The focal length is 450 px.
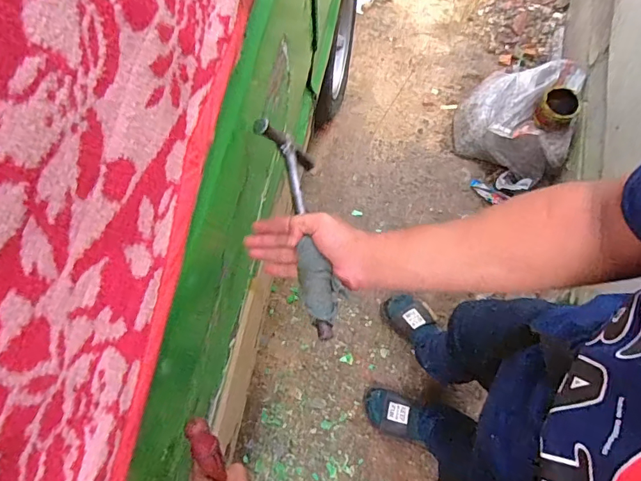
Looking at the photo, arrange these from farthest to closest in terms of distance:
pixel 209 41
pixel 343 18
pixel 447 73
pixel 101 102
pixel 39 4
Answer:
pixel 447 73
pixel 343 18
pixel 209 41
pixel 101 102
pixel 39 4

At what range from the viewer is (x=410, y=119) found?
1.542 metres

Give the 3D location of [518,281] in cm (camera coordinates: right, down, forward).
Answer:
(18.2, 3.8, 41.6)

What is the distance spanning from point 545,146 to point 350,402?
91.2cm

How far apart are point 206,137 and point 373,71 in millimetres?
1346

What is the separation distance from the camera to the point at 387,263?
17.89 inches

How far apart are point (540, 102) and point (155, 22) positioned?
1.216 meters

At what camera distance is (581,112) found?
48.09 inches

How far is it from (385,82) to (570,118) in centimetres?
61.8

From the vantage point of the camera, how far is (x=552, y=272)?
401 mm

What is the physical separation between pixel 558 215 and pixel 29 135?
39.1 centimetres

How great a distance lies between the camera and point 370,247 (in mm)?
457

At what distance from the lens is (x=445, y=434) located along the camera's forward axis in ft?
3.480

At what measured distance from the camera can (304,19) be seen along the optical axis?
0.793 metres

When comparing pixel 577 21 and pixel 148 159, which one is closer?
pixel 148 159

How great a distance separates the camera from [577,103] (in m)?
1.244

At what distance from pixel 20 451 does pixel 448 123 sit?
1497 millimetres

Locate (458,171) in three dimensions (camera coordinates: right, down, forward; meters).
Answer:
(0.444, -0.222, 1.455)

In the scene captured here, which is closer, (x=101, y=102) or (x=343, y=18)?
(x=101, y=102)

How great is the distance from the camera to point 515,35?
5.423 feet

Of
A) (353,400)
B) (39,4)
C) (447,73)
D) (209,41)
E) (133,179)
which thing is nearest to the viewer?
(39,4)

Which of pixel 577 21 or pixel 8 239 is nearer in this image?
pixel 8 239

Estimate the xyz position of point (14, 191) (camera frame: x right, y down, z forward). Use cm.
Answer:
(-15.4, -2.5, 22.7)
